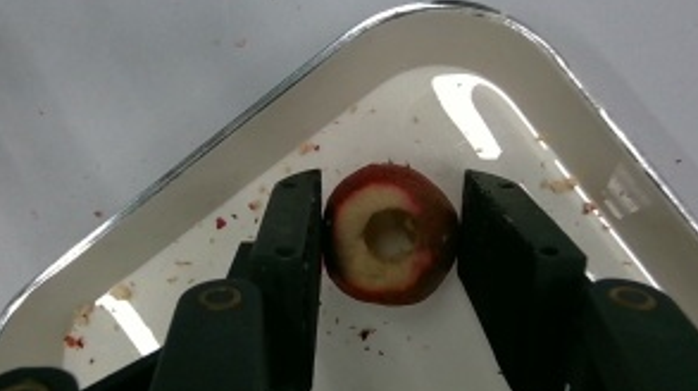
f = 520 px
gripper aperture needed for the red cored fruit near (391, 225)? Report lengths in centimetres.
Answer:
2.2 cm
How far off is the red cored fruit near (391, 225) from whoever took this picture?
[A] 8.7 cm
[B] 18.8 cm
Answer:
A
